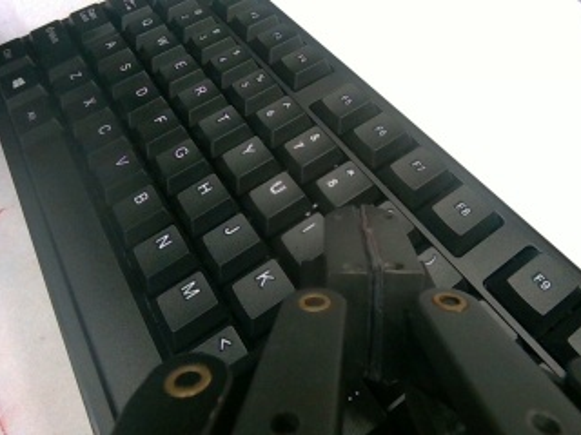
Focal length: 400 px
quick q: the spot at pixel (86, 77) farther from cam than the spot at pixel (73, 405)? Yes
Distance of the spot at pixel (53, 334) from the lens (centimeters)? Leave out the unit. 13.3
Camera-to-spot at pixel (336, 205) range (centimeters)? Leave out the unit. 11.8
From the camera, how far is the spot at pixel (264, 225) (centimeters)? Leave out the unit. 12.1
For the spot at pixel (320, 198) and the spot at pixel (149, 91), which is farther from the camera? spot at pixel (149, 91)
